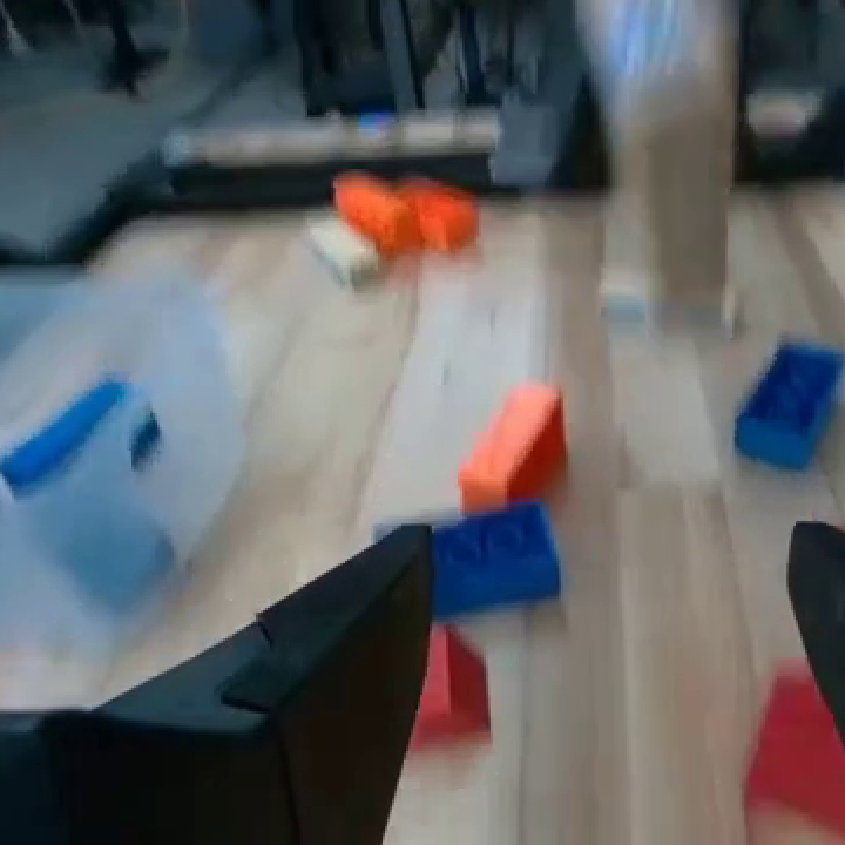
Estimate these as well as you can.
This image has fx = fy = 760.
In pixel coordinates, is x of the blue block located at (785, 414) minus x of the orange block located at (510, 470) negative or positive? Positive.
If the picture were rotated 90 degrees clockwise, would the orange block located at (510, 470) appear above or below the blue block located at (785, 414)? Above.
